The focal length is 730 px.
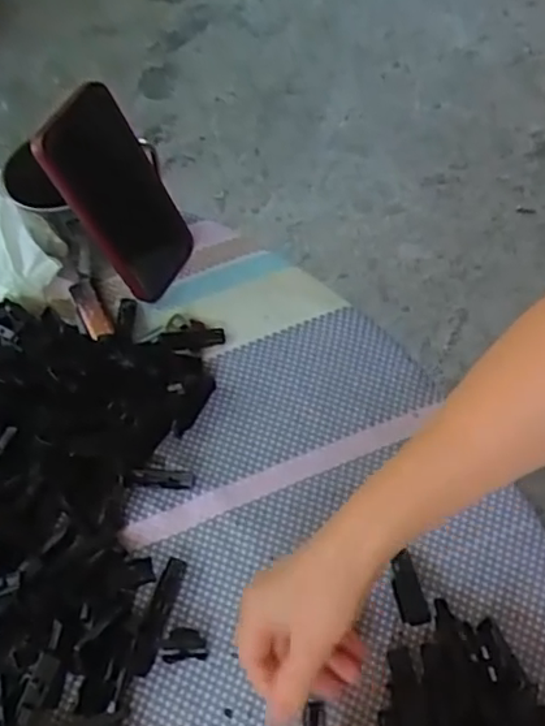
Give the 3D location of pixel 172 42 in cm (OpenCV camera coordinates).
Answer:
(-30.3, -97.0, 225.9)

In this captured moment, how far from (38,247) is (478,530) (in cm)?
40.2

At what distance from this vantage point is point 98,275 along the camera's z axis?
63.3 cm

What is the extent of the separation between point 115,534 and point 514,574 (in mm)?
271

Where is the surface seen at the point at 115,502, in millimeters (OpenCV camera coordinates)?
(-109, 97, 508)

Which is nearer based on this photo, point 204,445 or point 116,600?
point 116,600

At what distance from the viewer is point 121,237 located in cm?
58.1

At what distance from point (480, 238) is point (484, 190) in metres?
0.16

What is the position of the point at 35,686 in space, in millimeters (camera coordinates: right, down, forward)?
(-142, 193, 435)

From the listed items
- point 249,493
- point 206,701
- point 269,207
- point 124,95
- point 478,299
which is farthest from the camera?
point 124,95

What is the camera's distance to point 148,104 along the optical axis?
2167 mm

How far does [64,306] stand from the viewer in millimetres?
628

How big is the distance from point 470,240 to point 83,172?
1.30 meters

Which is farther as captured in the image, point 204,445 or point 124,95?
point 124,95

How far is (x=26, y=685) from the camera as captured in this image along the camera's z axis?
0.44 m

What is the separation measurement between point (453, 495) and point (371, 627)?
120 mm

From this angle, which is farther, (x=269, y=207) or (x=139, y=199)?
(x=269, y=207)

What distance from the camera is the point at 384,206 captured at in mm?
1757

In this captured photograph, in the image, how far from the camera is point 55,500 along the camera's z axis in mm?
503

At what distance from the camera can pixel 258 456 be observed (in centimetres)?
53.0

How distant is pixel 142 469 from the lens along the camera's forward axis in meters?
0.52

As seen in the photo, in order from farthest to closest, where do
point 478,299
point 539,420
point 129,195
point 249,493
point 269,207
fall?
point 269,207 > point 478,299 > point 129,195 > point 249,493 > point 539,420

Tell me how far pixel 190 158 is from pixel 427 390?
1.64 m
